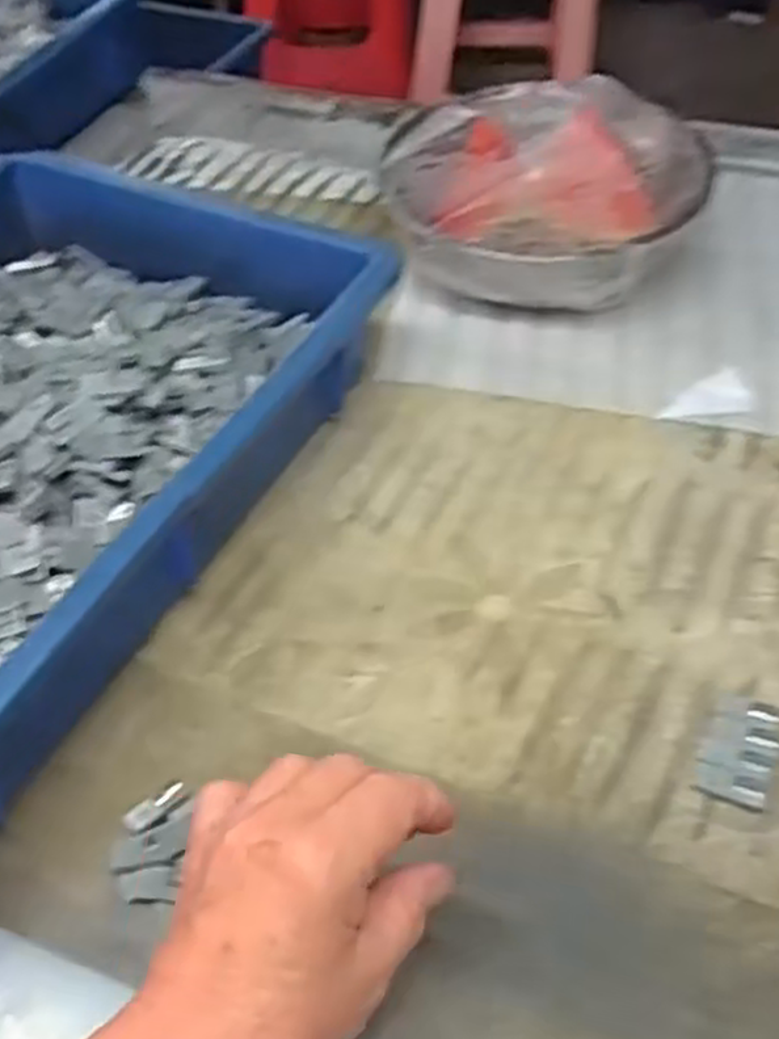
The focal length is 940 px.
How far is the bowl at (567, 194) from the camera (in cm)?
61.2
